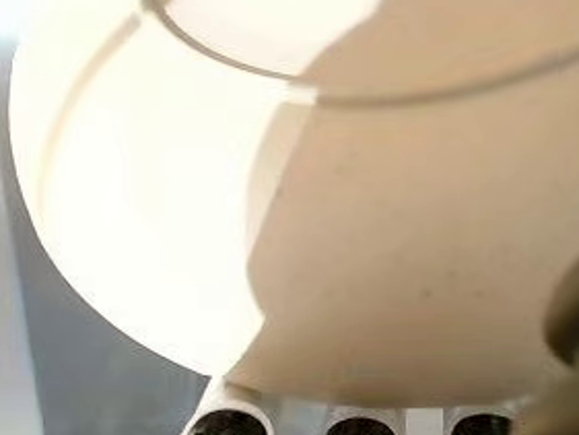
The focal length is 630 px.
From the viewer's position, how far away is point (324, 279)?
0.296 feet

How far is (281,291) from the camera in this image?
3.66 inches

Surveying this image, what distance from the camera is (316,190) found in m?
0.09

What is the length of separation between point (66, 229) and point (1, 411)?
35.8cm

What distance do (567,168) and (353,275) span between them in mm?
33

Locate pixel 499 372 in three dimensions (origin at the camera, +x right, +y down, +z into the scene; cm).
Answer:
(2.8, 2.1, 8.3)

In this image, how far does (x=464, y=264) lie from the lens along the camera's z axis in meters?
0.08

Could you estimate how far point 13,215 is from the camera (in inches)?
13.87

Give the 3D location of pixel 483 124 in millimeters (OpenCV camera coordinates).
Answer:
(27, -13, 83)

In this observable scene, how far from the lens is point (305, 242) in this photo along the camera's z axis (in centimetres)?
9.1

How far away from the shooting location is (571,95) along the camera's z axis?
8.0 cm

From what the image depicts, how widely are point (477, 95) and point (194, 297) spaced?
51 millimetres

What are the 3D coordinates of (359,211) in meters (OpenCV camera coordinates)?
(0.010, -0.001, 0.087)

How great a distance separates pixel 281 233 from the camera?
0.302 ft

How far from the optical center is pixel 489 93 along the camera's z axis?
84mm

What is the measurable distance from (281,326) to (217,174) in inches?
0.95
